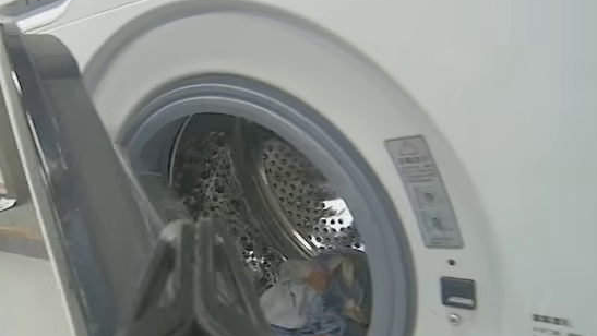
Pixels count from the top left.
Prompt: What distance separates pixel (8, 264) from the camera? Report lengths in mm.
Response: 1745

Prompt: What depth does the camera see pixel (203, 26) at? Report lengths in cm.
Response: 43.3

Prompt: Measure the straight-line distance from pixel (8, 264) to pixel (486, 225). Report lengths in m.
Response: 1.812

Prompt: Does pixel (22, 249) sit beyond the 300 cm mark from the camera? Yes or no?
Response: No.

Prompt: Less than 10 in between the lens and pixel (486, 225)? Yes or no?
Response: No.

